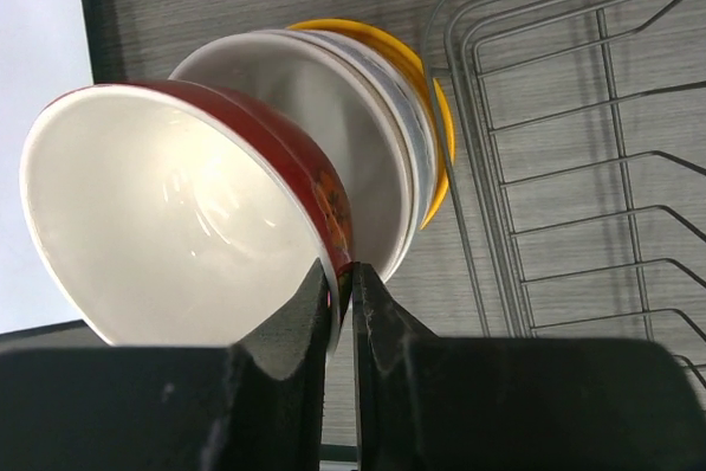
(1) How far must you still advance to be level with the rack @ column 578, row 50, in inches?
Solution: 6 inches
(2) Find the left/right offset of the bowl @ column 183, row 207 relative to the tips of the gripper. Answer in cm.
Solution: 6 centimeters to the left
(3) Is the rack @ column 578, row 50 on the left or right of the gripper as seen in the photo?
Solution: Right
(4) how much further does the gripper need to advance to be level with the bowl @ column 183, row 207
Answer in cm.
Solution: 4 centimeters
